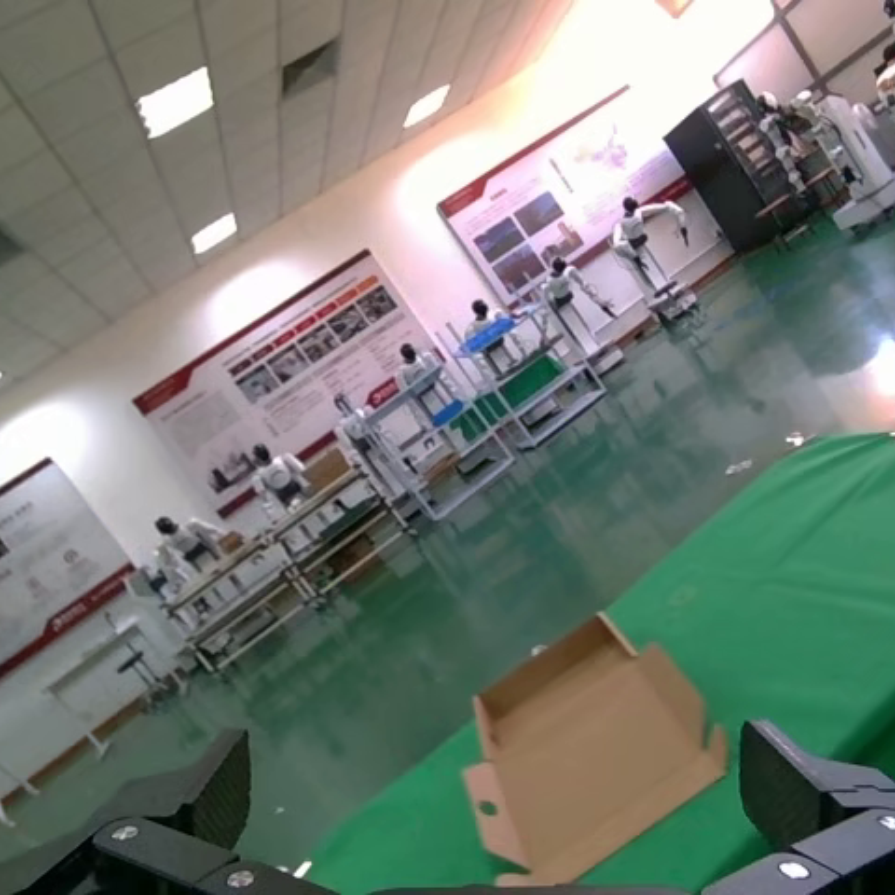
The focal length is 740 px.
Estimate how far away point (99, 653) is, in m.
7.050
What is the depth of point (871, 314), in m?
4.747
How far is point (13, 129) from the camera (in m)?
4.445
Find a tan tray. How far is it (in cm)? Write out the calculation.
Position in the image: (597, 765)
Opposite edges: (476, 821), (685, 675)
Size in the image = √((685 − 476)² + (821 − 675)²) = 255 px
Physical size ≈ 29.7 cm
Depth = focal length × physical size / size in the image = 740 × 29.7 / 255 = 86.2 cm
